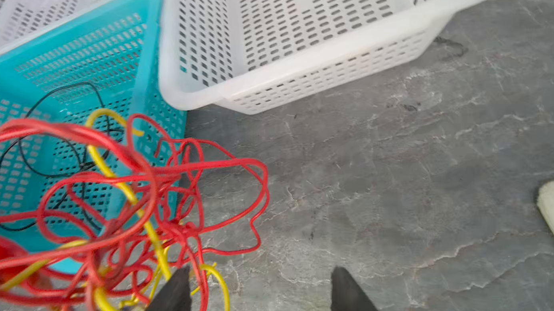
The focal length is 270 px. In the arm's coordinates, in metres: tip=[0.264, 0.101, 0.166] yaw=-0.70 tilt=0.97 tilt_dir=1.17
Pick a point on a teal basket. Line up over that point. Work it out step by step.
Teal basket: pixel (100, 50)
Spot straight below the gripper: (330, 272)
Gap right in the image ≈ -0.261 m
Gap up in the image ≈ 0.248 m
Image right, in the arm's axes = (cos(yaw), sin(yaw)) = (cos(-0.70), sin(-0.70)) = (0.765, -0.644)
Image up, in the arm's axes = (-sin(yaw), cos(yaw)) = (0.644, 0.765)
Move = gap right × image right + gap up × image up = -0.261 × (0.765, -0.644) + 0.248 × (0.644, 0.765) = (-0.040, 0.358) m
Target = tip + move = (0.264, 0.101) + (-0.040, 0.358) = (0.224, 0.459) m
Distance to move = √((-0.040)² + 0.358²) = 0.360 m
Lined up before the move (within 0.02 m)? 0.360 ≥ 0.02, so no
